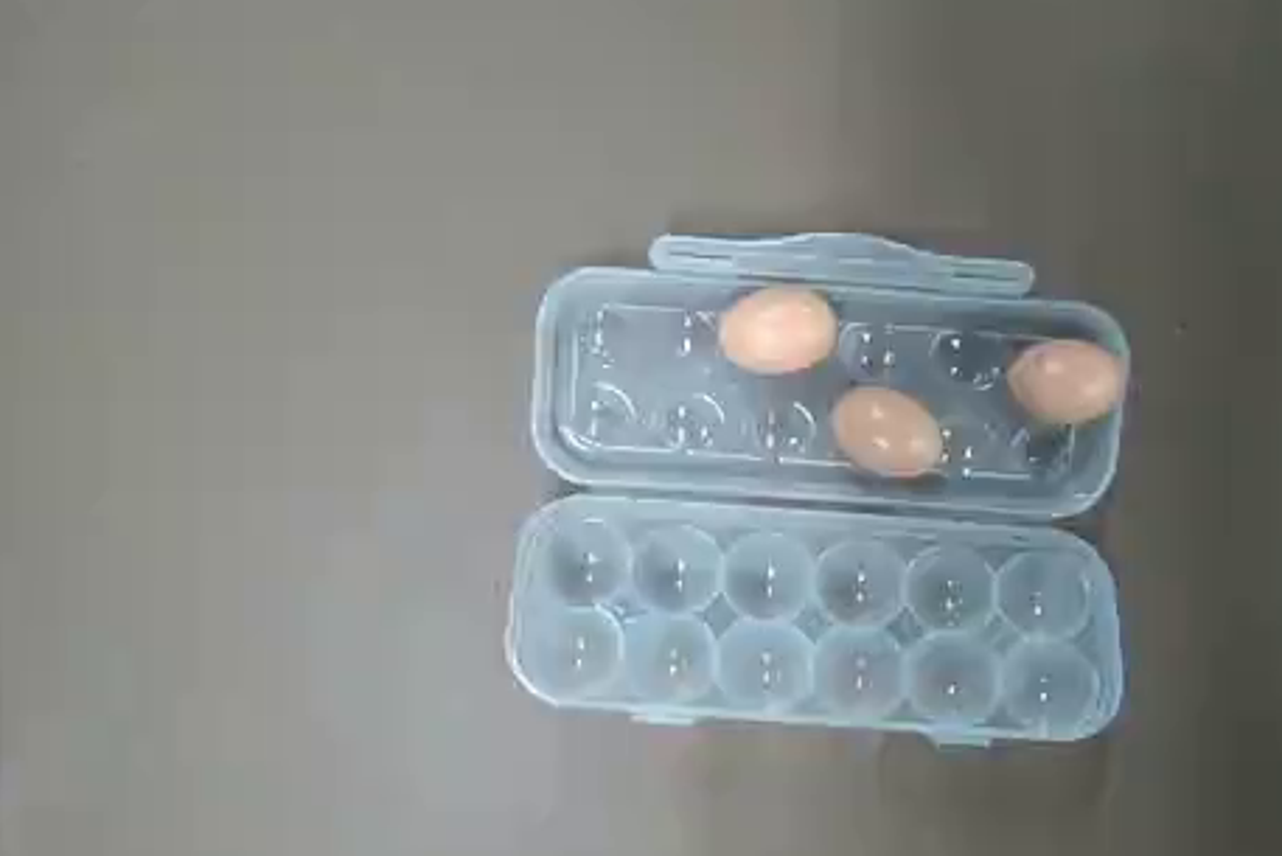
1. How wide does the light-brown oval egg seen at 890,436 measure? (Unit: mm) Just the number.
52
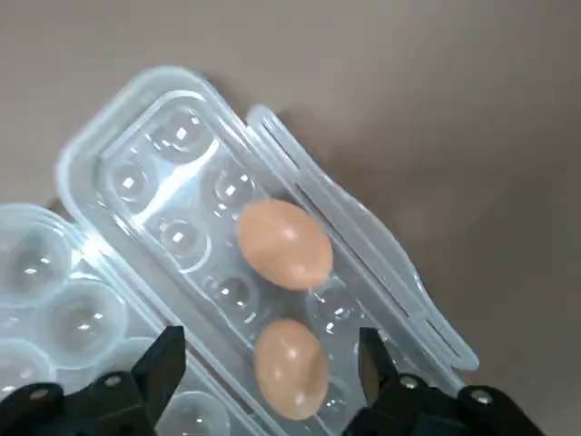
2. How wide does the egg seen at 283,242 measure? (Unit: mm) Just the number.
58
